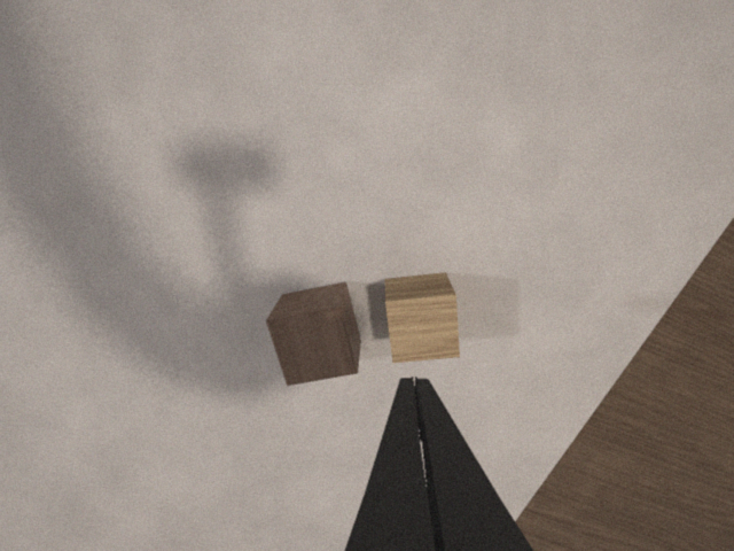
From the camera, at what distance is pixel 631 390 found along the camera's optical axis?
103.4 cm

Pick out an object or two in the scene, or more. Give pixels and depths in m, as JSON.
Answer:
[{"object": "block", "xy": [422, 318], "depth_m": 0.244}, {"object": "cube", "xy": [315, 334], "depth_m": 0.245}]

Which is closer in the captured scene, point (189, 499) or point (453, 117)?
point (453, 117)

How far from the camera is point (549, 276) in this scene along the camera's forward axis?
0.276 metres

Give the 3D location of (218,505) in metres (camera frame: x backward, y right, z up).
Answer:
(-0.349, -0.124, -0.192)

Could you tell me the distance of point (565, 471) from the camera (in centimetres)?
111.9

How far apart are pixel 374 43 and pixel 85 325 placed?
272mm

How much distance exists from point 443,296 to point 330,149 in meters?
0.111

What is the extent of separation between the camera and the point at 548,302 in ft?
0.925

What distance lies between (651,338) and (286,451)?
98.6cm

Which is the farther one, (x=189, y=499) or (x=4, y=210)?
(x=189, y=499)

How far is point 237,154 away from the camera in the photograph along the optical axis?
10.13 inches

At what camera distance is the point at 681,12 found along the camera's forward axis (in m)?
0.226

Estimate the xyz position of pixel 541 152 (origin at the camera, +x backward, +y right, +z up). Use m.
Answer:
(-0.251, 0.105, 0.074)

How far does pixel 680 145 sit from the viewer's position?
24.7cm

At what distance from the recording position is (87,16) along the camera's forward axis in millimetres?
236

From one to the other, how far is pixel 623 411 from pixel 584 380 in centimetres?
93.7

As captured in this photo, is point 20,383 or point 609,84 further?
point 20,383
